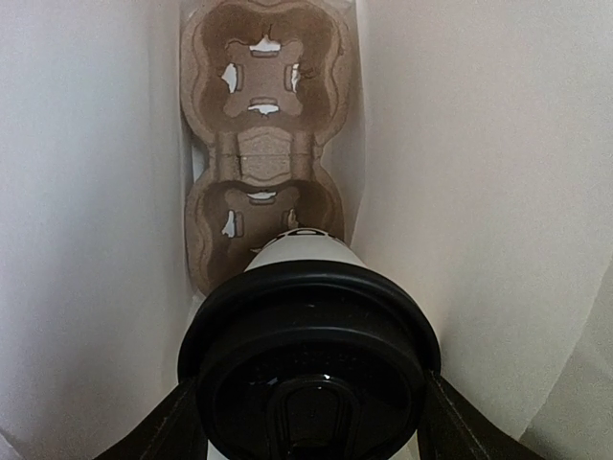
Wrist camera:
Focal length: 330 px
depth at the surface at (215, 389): 7.7 cm
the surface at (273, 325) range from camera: 7.8 cm
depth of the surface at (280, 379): 7.8 cm
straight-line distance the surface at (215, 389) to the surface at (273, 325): 2.5 cm
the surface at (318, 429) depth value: 7.9 cm
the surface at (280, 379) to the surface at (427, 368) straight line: 4.9 cm
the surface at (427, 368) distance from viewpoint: 9.3 cm
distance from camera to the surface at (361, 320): 8.1 cm
